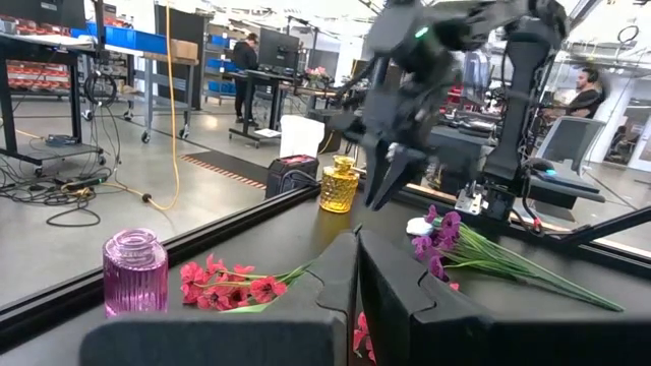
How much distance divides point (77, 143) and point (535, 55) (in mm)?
3600

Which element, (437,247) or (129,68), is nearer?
(437,247)

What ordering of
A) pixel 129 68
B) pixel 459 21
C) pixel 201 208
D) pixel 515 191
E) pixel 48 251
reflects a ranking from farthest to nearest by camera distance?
1. pixel 129 68
2. pixel 201 208
3. pixel 48 251
4. pixel 515 191
5. pixel 459 21

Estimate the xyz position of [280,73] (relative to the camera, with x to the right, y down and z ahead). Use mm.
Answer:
(-607, -1417, 4143)

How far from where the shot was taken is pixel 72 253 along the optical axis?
5.593ft

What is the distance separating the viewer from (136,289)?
281 mm

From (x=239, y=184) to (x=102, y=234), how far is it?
1.246 metres

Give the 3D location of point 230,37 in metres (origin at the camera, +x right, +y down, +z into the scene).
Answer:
(-1.549, -2.357, 5.177)

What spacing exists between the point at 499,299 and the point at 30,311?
526mm

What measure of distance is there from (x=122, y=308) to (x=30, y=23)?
3.155 meters

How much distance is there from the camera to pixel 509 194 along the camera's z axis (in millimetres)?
682

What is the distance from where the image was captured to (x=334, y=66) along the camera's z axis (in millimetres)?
5188

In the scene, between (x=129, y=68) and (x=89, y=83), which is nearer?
(x=89, y=83)

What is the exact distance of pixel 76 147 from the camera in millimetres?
2874

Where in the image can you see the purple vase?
(133, 269)

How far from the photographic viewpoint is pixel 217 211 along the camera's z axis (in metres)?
2.438

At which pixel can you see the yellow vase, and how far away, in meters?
[340,187], 0.623 meters

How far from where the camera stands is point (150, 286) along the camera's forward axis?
0.938 ft

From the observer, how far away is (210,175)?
10.193ft
